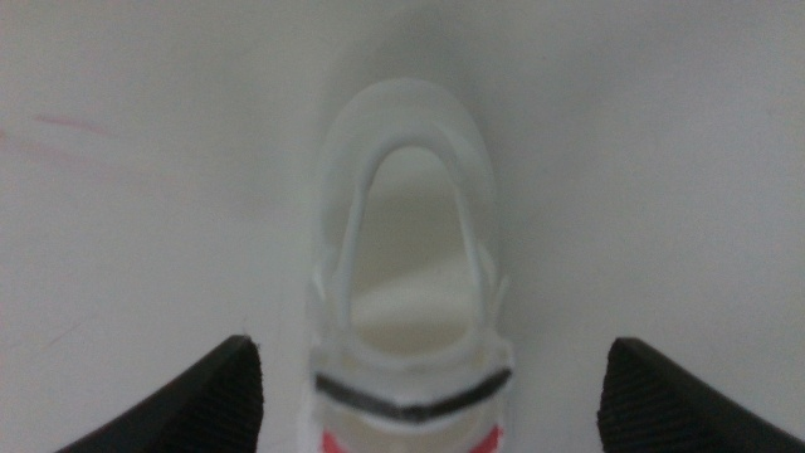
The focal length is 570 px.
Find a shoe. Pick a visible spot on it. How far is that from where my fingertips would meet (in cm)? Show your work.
Where the fingertips would meet: at (429, 382), depth: about 11.9 cm
Shoe: at (411, 359), depth: about 13.0 cm
Ahead = object depth - fingertip depth = 13.0 - 11.9 = 1.1 cm
Right of the fingertips: about -0.3 cm
Down from the fingertips: about -0.2 cm
Total distance = sqrt(ahead^2 + right^2 + down^2) = sqrt(1.1^2 + (-0.3)^2 + (-0.2)^2) = 1.2 cm
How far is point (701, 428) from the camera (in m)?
0.084
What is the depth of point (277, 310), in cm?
16.1
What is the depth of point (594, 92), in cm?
15.9
